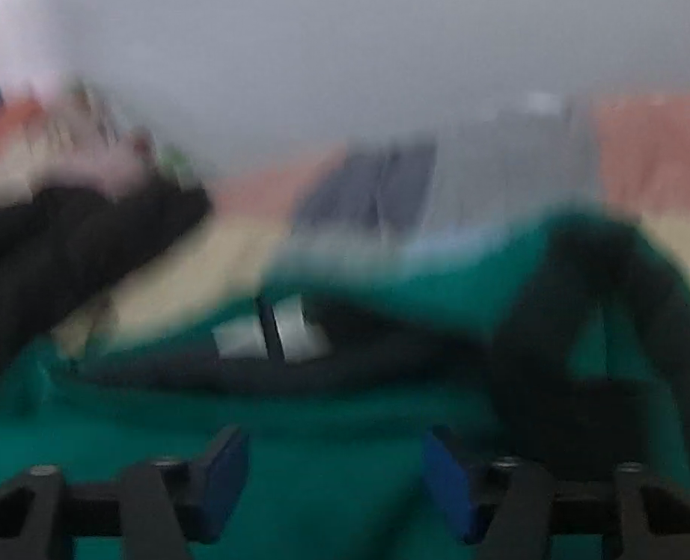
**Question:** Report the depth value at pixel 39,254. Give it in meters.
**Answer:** I'd estimate 0.626 m.

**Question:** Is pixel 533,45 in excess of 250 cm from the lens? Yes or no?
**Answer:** no

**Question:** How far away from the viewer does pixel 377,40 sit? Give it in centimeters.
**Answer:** 144.8 cm or so.

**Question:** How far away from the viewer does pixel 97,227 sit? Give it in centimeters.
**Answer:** About 64.2 cm.

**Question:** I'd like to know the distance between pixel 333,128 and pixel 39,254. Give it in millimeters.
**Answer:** Looks like 1171 mm.

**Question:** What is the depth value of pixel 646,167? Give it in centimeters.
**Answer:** Around 35.9 cm.

